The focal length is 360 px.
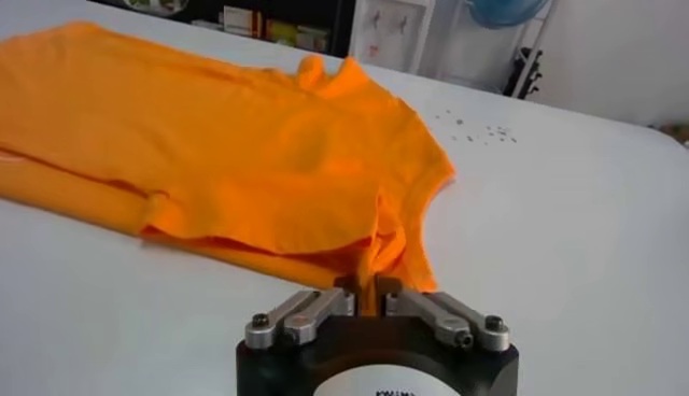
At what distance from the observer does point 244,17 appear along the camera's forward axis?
61.83 inches

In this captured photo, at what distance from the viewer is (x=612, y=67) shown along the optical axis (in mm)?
1669

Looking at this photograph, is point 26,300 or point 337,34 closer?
point 26,300

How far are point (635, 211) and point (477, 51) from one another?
1614mm

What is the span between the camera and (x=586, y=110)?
5.947 feet

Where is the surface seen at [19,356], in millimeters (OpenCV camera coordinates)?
(-148, 70, 161)

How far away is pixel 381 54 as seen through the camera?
148.9 cm

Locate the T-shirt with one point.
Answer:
[216,140]

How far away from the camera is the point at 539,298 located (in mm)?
234

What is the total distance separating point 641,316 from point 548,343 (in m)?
0.082

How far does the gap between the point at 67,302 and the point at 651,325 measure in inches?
13.75

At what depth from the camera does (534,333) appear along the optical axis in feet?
0.700

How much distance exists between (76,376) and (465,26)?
187.5cm

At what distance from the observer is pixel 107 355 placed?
16.7cm

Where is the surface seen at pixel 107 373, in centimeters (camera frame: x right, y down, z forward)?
(-11.0, 7.8, 16.1)

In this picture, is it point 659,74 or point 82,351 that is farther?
point 659,74

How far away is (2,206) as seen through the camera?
0.222m
